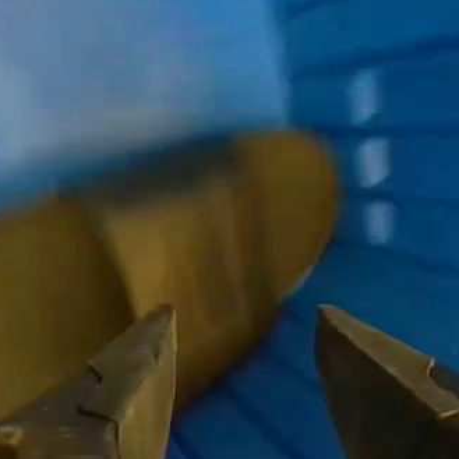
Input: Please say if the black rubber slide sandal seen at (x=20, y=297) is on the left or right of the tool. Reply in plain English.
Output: My answer: left.
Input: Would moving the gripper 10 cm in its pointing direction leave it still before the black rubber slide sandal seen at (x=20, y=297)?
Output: no
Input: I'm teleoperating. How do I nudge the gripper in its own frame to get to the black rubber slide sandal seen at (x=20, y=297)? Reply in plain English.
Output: Move 8.6 cm left, 2.6 cm down and 6.3 cm forward.
